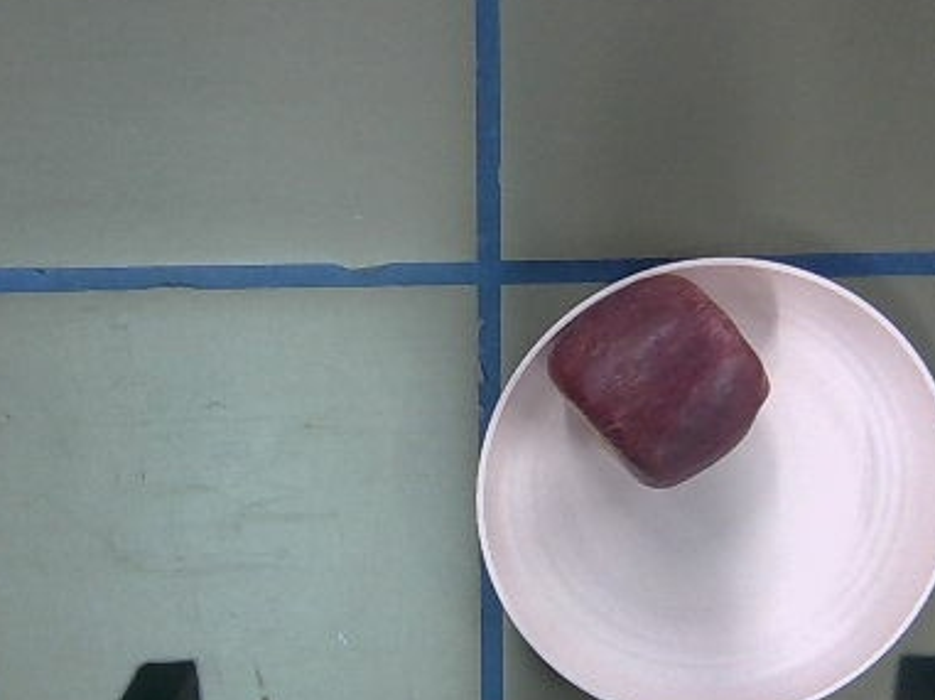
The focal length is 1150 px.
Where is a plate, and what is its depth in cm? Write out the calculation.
Pixel: (727, 598)
Opposite edges: (547, 661), (887, 320)
Apparent span = sqrt((887 - 547)^2 + (661 - 320)^2) = 482 px
True span: about 19.7 cm
Depth = focal length * true span / apparent span = 1150 * 19.7 / 482 = 47.0 cm
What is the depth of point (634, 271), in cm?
48.0
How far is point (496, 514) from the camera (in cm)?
48.4
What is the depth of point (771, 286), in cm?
46.2
